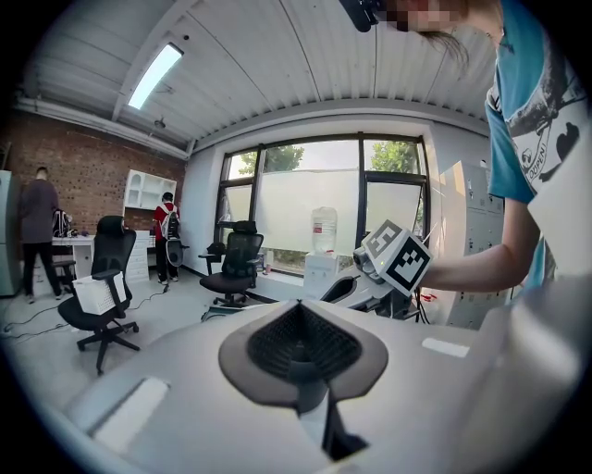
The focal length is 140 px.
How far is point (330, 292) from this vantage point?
8.84 inches

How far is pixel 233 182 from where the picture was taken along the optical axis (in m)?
2.430

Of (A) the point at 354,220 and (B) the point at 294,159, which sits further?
(B) the point at 294,159

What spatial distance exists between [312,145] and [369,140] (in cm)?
87.0

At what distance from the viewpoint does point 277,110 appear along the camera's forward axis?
5.567ft

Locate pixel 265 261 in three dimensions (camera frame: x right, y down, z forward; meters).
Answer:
(-0.533, 0.466, 2.251)

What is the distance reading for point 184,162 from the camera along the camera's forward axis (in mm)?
2470

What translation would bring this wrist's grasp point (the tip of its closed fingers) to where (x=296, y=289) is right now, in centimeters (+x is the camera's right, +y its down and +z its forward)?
(-3.0, 65.0, 157.4)

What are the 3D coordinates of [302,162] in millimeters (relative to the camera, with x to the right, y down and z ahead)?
(73, -1096, 2025)

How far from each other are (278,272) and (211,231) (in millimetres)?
1539

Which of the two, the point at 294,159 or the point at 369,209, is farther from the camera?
the point at 294,159

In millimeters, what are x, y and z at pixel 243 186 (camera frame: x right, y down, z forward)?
(-1000, -861, 2405)

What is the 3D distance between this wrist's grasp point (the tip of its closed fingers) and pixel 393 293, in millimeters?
116

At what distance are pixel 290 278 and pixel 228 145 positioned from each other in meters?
2.613

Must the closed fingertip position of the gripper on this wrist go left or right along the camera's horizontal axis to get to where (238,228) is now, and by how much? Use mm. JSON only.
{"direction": "left", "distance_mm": 801}

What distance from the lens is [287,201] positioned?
2.096 meters

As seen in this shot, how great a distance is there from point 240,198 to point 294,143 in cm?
135.2

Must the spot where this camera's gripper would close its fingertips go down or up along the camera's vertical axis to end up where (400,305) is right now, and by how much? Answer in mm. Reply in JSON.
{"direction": "down", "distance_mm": 44}

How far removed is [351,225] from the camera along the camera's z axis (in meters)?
1.774

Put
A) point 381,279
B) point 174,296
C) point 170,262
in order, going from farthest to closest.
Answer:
point 170,262 > point 174,296 > point 381,279

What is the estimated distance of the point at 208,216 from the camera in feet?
7.689

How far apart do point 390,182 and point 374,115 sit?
36.66 inches

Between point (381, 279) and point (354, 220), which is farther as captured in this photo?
point (354, 220)

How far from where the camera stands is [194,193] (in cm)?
239.7

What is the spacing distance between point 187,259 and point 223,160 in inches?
86.36

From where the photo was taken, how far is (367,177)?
166.5cm

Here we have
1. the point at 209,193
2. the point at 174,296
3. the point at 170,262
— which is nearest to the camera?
the point at 174,296
